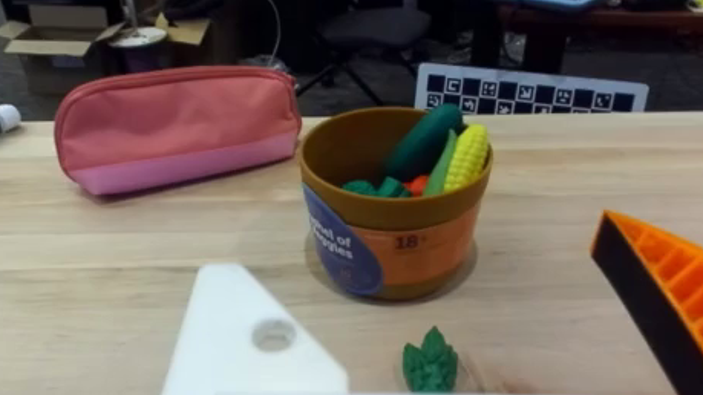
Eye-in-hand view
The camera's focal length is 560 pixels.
1. What depth would a depth sensor at the camera report for the surface at column 412, row 320?
I'd estimate 39.7 centimeters.
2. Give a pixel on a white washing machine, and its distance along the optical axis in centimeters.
This photo doesn't show any white washing machine.
3. Does this frame include the pink pouch? (Y/N)
Y
4. Could you check which is nearer to the camera, the surface at column 605, row 77 or the surface at column 149, row 182?
The surface at column 149, row 182, by the look of it.
5. Find a small dark-green vegetable and give the pixel.
column 431, row 362
